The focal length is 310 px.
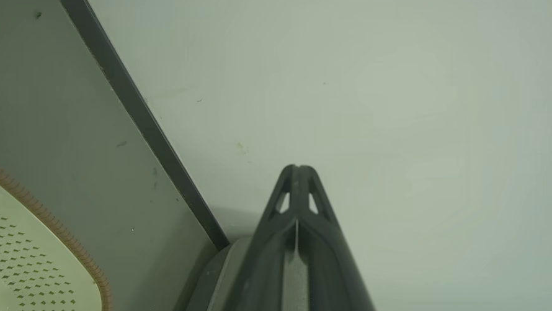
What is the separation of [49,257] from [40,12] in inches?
15.44

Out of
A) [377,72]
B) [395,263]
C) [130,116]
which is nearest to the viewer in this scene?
[377,72]

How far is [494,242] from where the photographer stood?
67.8cm

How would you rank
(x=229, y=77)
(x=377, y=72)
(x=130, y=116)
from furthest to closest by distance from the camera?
1. (x=130, y=116)
2. (x=229, y=77)
3. (x=377, y=72)

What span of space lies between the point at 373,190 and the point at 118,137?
54.1 centimetres

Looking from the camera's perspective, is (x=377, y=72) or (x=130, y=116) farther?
(x=130, y=116)

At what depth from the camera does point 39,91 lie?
476 millimetres

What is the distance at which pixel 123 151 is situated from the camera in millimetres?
621

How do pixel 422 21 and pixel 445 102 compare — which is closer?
pixel 422 21

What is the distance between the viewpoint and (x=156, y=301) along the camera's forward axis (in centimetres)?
65.2

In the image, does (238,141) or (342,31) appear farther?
(238,141)

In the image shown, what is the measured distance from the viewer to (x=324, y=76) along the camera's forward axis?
523mm

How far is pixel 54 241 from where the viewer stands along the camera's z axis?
34.9 cm

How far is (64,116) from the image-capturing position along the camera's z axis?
1.684 ft

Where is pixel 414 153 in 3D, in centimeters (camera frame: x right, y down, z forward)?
(27.6, -0.3, 58.2)

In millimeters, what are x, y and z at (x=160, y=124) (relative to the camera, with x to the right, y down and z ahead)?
(-244, -67, 654)

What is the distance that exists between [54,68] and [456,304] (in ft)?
3.670

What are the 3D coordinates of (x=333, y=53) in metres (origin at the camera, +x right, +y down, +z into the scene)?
(0.098, -0.172, 0.496)

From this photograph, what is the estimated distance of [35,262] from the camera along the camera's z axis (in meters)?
0.370

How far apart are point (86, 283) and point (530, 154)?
0.746 m

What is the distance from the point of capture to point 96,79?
0.576 meters

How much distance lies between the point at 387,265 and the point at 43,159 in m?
0.792

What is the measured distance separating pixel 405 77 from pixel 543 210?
439 mm
